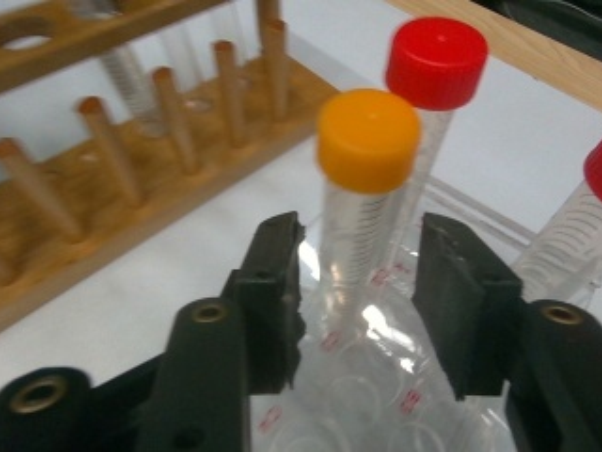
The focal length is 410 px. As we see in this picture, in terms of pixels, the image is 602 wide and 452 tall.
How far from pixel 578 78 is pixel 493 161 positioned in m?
0.156

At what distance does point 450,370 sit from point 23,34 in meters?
0.195

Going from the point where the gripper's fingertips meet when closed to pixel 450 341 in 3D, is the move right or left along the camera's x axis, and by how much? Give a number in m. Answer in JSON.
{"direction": "right", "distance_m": 0.017}

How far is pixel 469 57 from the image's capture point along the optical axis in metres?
0.080

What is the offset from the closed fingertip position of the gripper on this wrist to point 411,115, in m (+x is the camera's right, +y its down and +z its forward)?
(0.008, -0.028, -0.033)

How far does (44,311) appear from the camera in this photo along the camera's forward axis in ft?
0.610

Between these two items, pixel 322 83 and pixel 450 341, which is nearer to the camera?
pixel 450 341

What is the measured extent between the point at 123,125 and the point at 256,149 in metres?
0.077

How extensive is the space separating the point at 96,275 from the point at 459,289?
0.173 meters

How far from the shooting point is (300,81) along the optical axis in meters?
0.253

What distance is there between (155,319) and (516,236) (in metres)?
0.182

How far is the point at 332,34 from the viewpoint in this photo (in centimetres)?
31.1

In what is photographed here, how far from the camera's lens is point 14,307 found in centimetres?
17.6

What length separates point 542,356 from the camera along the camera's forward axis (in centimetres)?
5.8

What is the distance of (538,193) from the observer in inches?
8.81

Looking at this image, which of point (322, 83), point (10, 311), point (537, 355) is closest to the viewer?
point (537, 355)

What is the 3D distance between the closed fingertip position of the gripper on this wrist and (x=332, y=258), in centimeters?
1.9

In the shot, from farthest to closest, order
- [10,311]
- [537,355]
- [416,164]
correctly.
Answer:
[10,311] → [416,164] → [537,355]

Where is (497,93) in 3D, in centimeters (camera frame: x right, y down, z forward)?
(13.5, -9.1, 27.3)

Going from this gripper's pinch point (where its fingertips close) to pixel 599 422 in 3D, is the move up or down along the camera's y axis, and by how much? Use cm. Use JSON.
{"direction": "down", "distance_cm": 1.6}

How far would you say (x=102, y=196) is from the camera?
203 millimetres

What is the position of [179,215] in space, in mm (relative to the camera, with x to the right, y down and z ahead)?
(-61, -5, 211)

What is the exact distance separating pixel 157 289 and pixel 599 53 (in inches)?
68.68

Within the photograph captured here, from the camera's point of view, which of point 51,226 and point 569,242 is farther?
point 51,226

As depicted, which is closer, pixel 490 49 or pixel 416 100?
pixel 416 100

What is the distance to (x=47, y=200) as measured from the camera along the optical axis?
16.1cm

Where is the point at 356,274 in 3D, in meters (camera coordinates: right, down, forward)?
(0.015, 0.013, 0.112)
